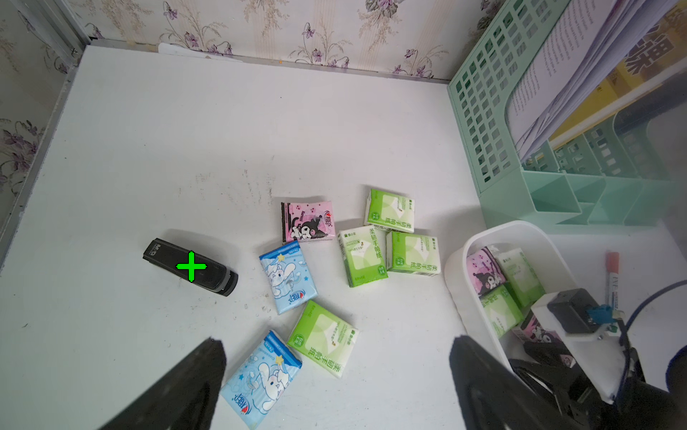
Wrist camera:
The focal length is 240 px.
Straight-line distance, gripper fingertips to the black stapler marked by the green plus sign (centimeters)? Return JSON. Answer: {"estimate_cm": 24.8}
